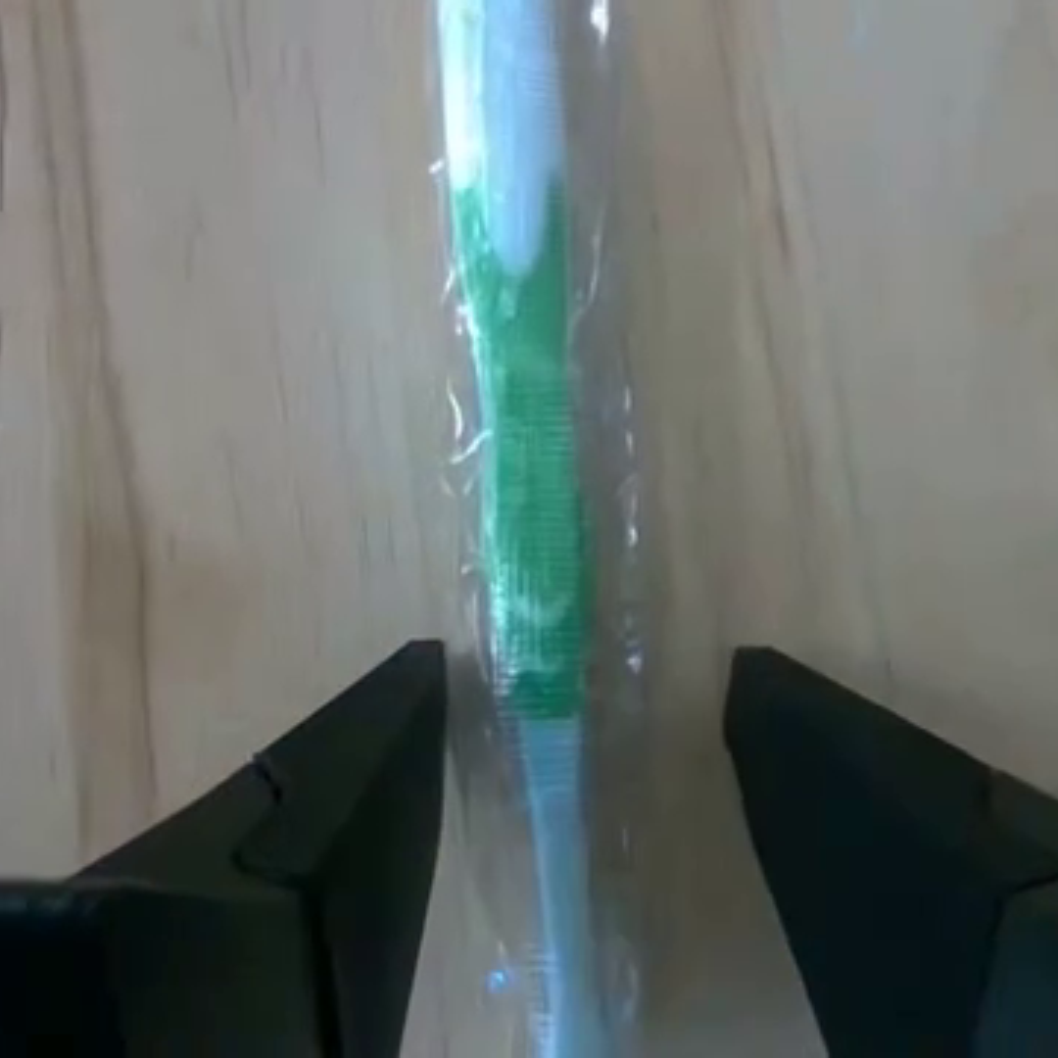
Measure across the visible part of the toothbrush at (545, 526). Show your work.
Actual size ≈ 1.2 cm
Edge pixels: (479, 531), (582, 524)
Size in the image = √((582 − 479)² + (531 − 524)²) = 103 px
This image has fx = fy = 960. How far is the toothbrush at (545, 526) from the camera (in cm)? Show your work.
Distance from the camera = focal length × actual size ÷ size in the image = 960 × 1.2 ÷ 103 = 11.2 cm
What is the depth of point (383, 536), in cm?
11.1
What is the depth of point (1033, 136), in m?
0.114
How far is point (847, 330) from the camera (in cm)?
11.2
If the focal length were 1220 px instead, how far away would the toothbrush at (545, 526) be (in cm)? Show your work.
Distance from the camera = focal length × actual size ÷ size in the image = 1220 × 1.2 ÷ 103 = 14.2 cm
